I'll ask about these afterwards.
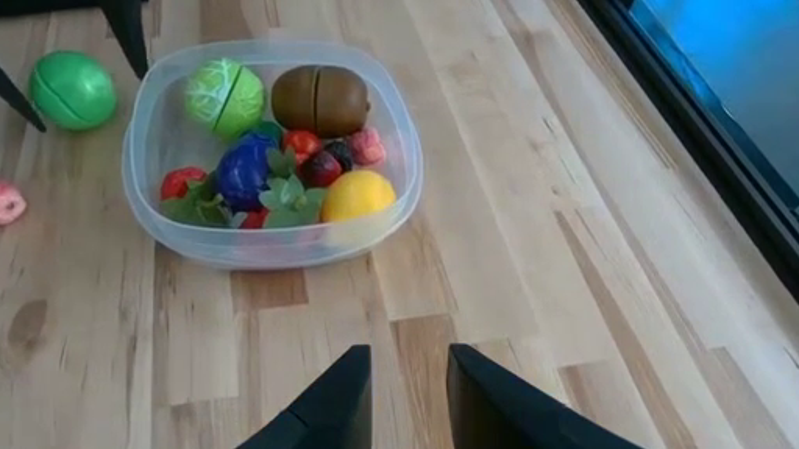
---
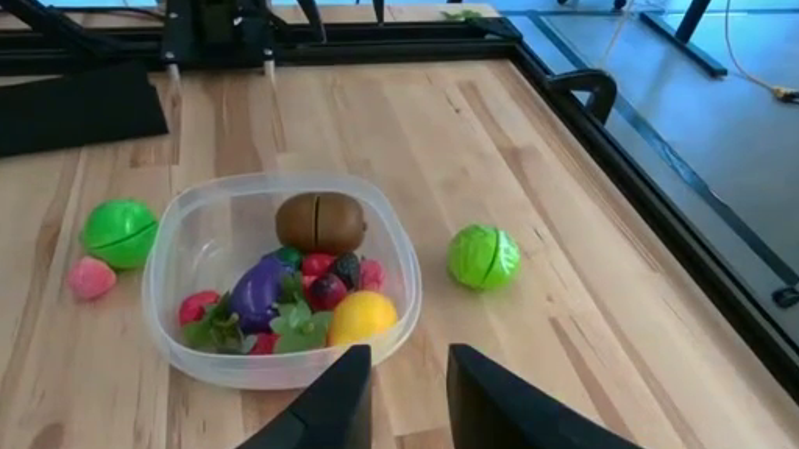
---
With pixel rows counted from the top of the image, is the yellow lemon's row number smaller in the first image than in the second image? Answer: yes
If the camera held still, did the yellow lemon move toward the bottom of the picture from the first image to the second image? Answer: yes
